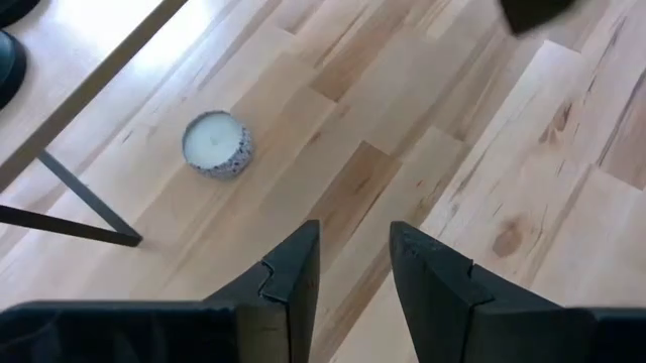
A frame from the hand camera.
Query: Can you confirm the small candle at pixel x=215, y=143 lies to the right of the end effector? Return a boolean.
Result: False
